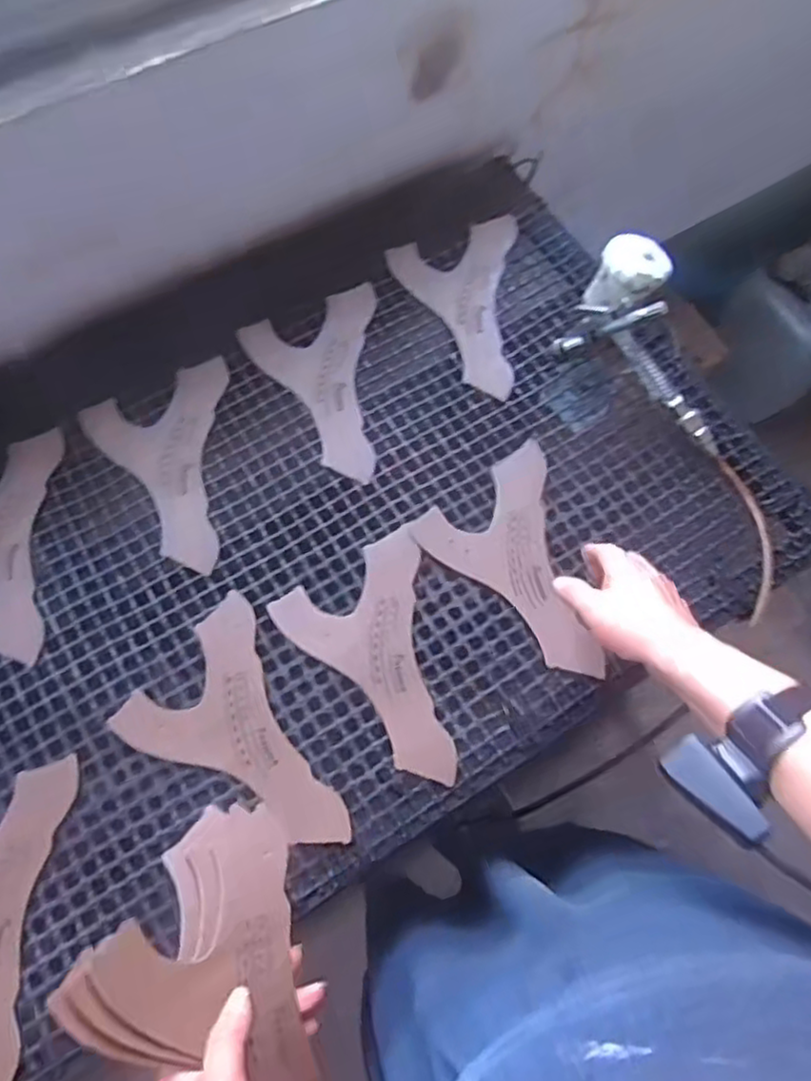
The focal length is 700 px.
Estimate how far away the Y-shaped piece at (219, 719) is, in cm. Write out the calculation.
Endpoints: (232, 592), (346, 844)
Physical size ≈ 24.6 cm
Size in the image = √((346 − 232)² + (844 − 592)²) = 277 px
Distance = focal length × physical size ÷ size in the image = 700 × 24.6 ÷ 277 = 62.2 cm
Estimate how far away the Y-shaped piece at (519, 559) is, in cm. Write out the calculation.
Endpoints: (529, 440), (602, 678)
Physical size ≈ 24.3 cm
Size in the image = √((602 − 529)² + (678 − 440)²) = 249 px
Distance = focal length × physical size ÷ size in the image = 700 × 24.3 ÷ 249 = 68.3 cm
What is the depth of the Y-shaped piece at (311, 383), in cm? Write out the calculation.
Endpoints: (361, 284), (361, 484)
Physical size ≈ 21.5 cm
Size in the image = 484 − 284 = 200 px
Distance = focal length × physical size ÷ size in the image = 700 × 21.5 ÷ 200 = 75.2 cm
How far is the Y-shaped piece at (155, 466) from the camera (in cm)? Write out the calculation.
Endpoints: (209, 360), (207, 575)
Physical size ≈ 21.9 cm
Size in the image = √((209 − 207)² + (575 − 360)²) = 215 px
Distance = focal length × physical size ÷ size in the image = 700 × 21.9 ÷ 215 = 71.3 cm
